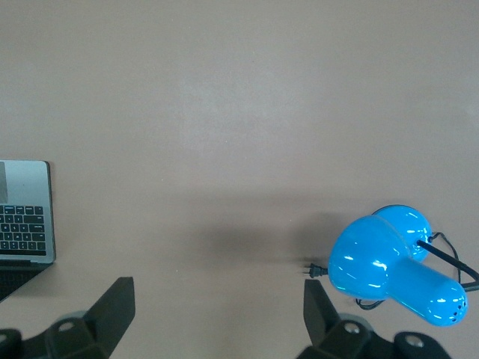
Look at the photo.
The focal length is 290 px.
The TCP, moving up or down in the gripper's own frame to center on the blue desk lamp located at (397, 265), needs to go 6 cm down.
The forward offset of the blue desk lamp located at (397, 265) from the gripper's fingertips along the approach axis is 16 cm.
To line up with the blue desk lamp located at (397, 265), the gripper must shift right.
